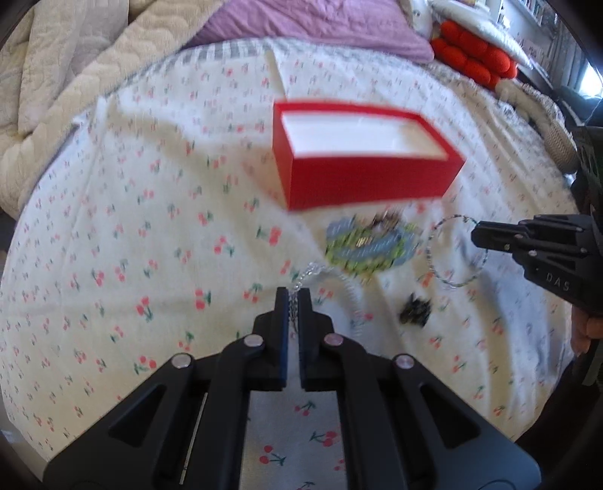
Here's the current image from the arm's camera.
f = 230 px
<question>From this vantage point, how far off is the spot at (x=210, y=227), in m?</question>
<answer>approx. 0.175 m</answer>
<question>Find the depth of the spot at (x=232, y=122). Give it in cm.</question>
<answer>approx. 24.6 cm</answer>
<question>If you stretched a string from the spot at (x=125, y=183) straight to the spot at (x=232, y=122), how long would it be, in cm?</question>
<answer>approx. 14.2 cm</answer>
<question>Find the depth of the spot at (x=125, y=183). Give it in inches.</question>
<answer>approx. 7.7 in</answer>
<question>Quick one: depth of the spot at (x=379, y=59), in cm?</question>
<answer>approx. 39.2 cm</answer>
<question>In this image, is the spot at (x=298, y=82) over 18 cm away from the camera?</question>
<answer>yep</answer>
